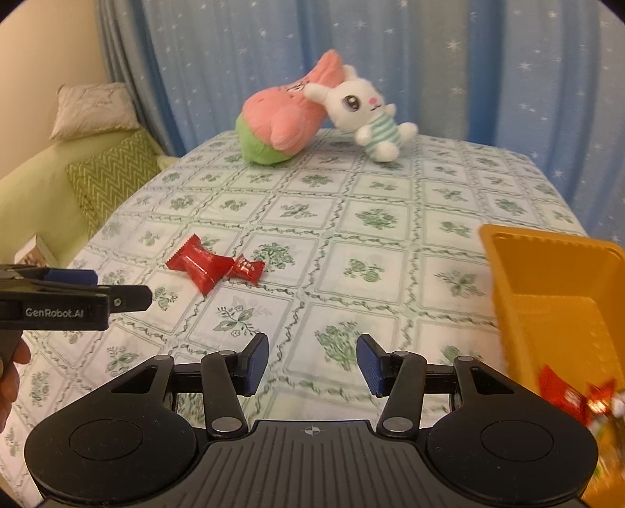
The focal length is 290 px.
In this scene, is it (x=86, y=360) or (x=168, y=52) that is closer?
(x=86, y=360)

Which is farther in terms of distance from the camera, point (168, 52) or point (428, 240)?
point (168, 52)

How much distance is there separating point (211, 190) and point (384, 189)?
0.28 m

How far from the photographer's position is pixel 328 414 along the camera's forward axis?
0.642ft

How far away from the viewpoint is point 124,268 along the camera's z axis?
33.9cm

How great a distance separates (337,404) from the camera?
0.20 m

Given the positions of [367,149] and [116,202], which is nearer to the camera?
[367,149]

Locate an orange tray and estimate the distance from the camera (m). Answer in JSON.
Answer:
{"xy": [547, 274], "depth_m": 0.229}

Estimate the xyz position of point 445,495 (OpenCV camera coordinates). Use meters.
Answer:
(0.023, 0.038, 0.035)

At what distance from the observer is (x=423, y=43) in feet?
1.56

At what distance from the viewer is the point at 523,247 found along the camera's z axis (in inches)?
8.85

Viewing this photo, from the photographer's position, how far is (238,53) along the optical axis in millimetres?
737

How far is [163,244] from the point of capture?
1.203 feet

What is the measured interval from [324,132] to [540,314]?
57.9cm

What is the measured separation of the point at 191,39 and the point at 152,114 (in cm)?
44.0

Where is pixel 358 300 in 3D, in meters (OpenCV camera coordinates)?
(0.044, 0.028, 0.270)

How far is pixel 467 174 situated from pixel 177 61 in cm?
118.6

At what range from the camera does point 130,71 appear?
96.8 centimetres
